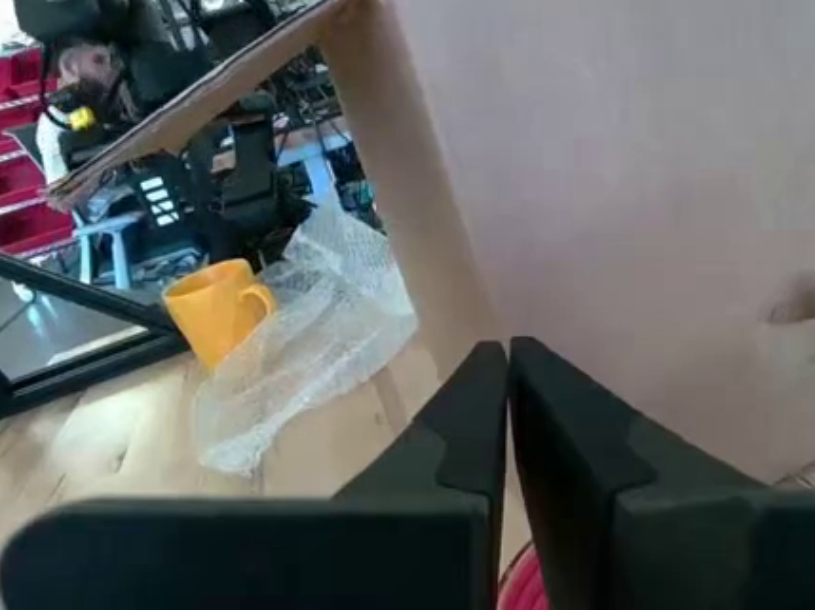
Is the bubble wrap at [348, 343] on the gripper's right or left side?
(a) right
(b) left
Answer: b
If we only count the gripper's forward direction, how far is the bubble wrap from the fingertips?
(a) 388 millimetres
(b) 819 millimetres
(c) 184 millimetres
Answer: a
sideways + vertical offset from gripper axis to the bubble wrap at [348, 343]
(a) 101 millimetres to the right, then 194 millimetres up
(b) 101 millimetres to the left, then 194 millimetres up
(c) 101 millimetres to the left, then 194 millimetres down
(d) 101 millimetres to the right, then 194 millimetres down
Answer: c
